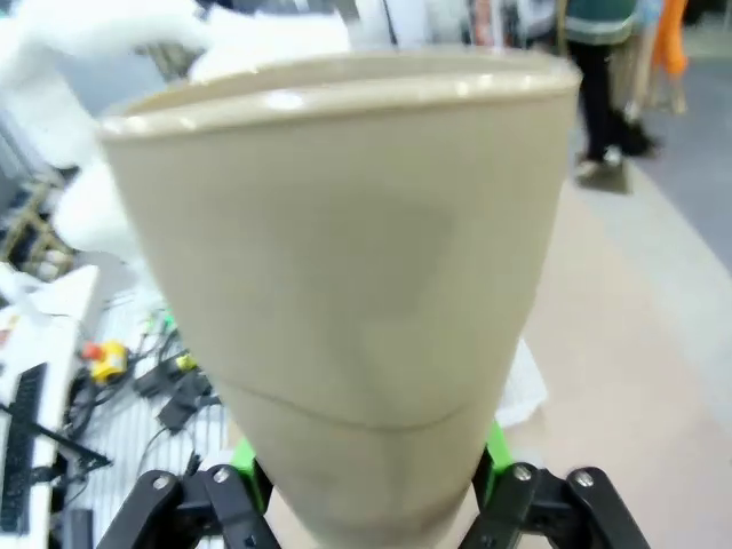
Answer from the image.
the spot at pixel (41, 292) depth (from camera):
1.00m
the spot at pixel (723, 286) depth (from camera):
1.24m
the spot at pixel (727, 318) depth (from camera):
1.17m
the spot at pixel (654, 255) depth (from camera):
1.43m
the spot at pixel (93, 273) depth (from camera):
0.97m
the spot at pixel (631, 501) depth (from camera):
0.33m
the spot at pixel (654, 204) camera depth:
1.59m
